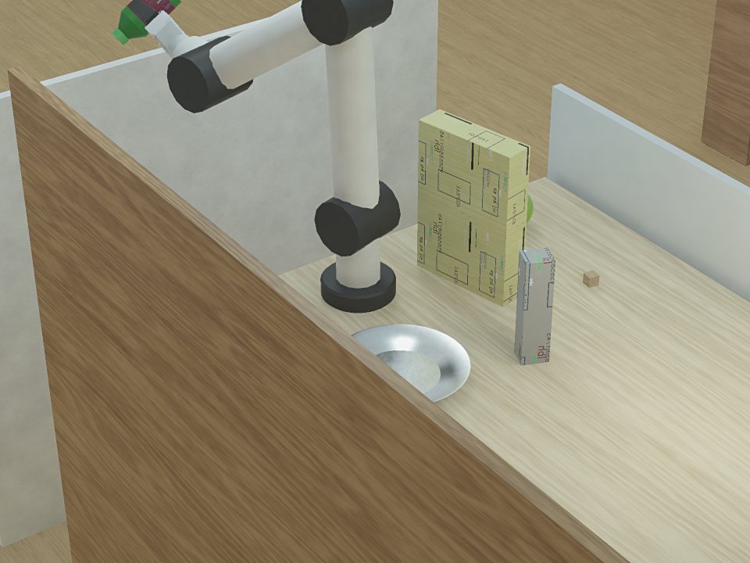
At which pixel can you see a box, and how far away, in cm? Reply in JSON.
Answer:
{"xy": [534, 306], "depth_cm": 267.3}

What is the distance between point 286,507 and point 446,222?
862 millimetres

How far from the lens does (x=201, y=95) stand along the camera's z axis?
2.764 metres

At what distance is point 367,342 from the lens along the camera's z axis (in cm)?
276.4

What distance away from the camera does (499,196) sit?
2.771 metres

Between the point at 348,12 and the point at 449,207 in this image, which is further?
the point at 449,207

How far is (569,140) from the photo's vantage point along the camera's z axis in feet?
10.435

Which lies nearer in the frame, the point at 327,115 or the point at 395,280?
the point at 395,280

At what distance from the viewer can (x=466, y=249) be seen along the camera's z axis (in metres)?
2.879

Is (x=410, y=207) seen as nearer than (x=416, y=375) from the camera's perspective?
No

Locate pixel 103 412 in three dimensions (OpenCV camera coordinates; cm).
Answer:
(-41.5, 20.0, 260.8)

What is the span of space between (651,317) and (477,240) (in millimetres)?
316

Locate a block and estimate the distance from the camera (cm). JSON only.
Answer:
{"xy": [591, 278], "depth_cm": 291.4}

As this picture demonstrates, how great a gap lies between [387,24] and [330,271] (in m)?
0.656

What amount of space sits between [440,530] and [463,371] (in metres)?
0.866

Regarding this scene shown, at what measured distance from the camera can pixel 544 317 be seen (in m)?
2.689

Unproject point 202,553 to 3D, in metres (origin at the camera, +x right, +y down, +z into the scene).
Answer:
(-0.247, 0.390, 2.448)

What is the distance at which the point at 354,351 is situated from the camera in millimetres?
1877

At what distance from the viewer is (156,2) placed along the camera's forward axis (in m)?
2.952
